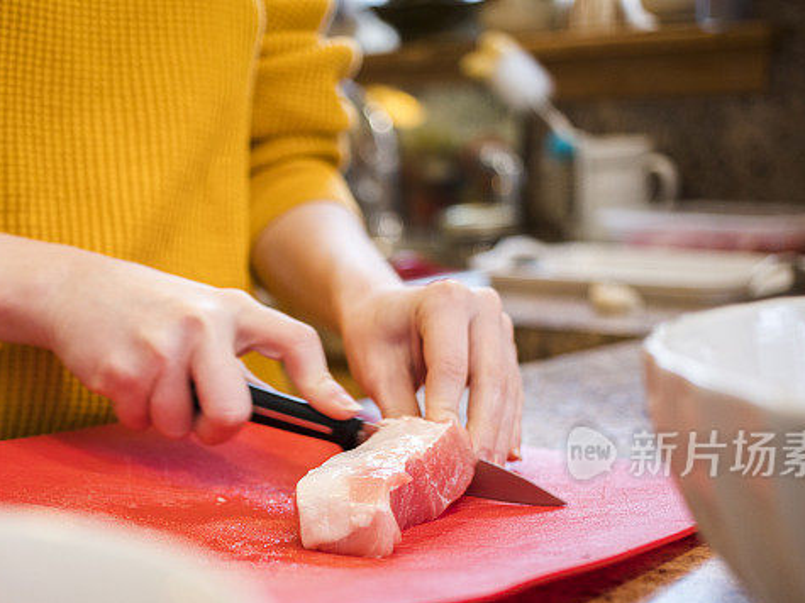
- object width the white jug at <617, 178>: 0.12 m.
- which nearer the knife at <361, 431> or the white jug at <617, 178>: The knife.
- the knife at <361, 431> / the white jug at <617, 178> distance: 1.27 m.
